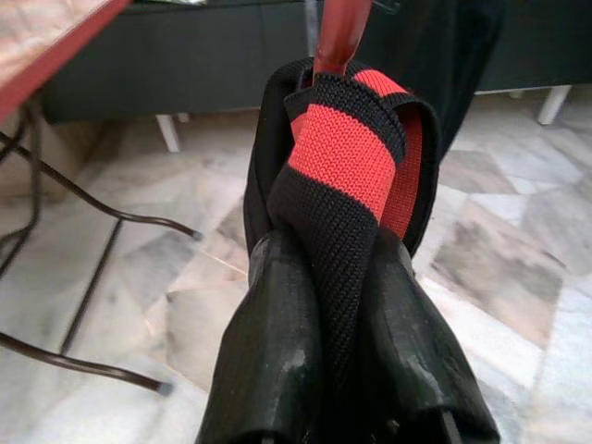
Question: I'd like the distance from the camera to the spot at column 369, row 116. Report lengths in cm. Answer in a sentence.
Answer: In camera coordinates, the spot at column 369, row 116 has a depth of 6.9 cm.

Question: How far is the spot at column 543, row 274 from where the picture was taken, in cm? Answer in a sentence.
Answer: The depth of the spot at column 543, row 274 is 96.5 cm.

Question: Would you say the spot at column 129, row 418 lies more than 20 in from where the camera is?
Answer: Yes

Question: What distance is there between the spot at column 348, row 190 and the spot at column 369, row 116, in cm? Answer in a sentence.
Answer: The actual distance between the spot at column 348, row 190 and the spot at column 369, row 116 is close to 1.5 cm.

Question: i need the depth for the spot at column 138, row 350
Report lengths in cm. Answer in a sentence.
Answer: From the lens, the spot at column 138, row 350 is about 86.7 cm away.

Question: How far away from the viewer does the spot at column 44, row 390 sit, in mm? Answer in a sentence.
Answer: The camera is separated from the spot at column 44, row 390 by 816 mm.

